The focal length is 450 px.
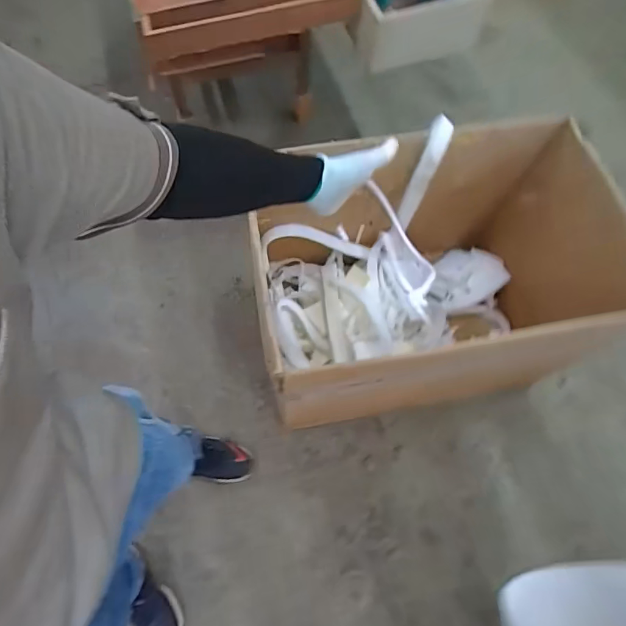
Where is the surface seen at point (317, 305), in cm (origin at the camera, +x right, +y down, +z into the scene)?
(1.3, -2.6, 131.0)

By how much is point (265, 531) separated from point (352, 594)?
0.264m

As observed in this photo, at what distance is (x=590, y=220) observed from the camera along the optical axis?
1150mm

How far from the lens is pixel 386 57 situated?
1.037 meters

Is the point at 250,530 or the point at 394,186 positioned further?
the point at 250,530

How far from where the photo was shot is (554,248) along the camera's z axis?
1252 millimetres

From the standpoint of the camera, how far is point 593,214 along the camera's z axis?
1.134 metres

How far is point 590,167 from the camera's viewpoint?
1078mm

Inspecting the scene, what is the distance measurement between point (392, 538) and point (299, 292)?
0.723 metres

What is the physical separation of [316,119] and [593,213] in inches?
40.95

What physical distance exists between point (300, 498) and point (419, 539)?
0.335 m

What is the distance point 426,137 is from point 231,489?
40.90 inches

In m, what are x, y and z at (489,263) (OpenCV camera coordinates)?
(0.546, -0.158, 1.403)

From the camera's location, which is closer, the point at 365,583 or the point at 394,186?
the point at 394,186

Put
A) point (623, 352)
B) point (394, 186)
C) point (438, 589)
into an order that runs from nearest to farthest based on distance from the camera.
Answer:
point (394, 186) < point (438, 589) < point (623, 352)

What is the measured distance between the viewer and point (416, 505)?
51.45 inches

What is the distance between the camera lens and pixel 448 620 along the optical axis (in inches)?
45.59

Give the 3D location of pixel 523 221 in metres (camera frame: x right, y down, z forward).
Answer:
(0.601, -0.266, 1.287)

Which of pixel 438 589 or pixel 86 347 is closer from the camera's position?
pixel 438 589

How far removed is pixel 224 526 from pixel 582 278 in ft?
3.810

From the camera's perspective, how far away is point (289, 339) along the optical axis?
52.04 inches

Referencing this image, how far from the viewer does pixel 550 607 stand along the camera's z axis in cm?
64.4

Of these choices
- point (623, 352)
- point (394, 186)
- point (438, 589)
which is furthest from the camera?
point (623, 352)
